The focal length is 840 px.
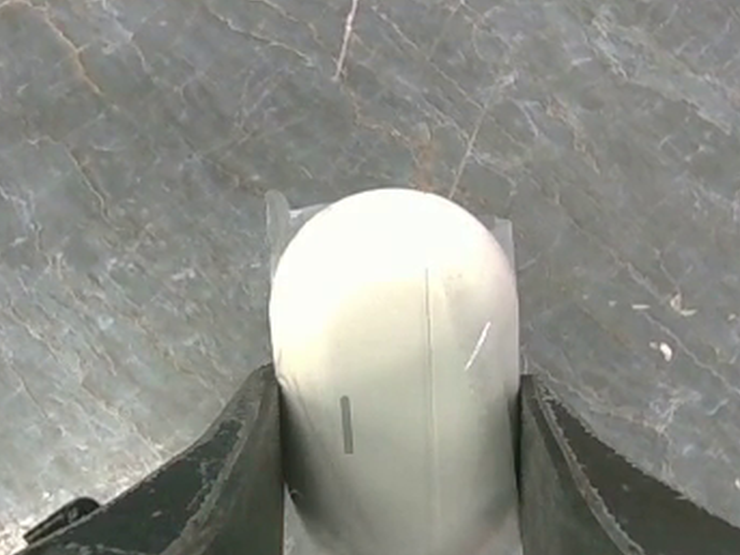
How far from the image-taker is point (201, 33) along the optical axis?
44.5 centimetres

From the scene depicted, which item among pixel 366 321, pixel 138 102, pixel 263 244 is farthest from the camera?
pixel 138 102

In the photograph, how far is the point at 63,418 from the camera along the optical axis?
35.7cm

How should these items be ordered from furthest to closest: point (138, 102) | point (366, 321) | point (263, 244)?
1. point (138, 102)
2. point (263, 244)
3. point (366, 321)

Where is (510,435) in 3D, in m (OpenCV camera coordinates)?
(0.022, 0.025, 0.130)

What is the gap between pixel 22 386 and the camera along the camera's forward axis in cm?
36.3

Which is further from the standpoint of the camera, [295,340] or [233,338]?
[233,338]

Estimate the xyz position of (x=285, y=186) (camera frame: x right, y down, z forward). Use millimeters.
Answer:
(-40, -44, 406)

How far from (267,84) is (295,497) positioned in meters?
0.341

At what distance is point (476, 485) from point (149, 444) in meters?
0.253

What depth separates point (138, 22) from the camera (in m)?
0.447

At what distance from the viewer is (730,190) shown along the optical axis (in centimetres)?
40.8

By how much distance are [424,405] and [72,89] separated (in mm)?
360

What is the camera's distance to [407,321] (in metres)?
0.123

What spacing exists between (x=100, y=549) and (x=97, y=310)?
1.027 ft

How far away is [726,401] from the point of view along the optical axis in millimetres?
362

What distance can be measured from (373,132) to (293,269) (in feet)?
0.986

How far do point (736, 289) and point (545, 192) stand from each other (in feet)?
0.331

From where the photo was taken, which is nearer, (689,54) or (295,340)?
(295,340)

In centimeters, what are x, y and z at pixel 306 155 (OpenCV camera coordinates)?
(-3.0, -5.9, 41.3)

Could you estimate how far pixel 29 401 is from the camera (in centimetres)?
36.0

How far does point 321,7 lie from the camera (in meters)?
0.453
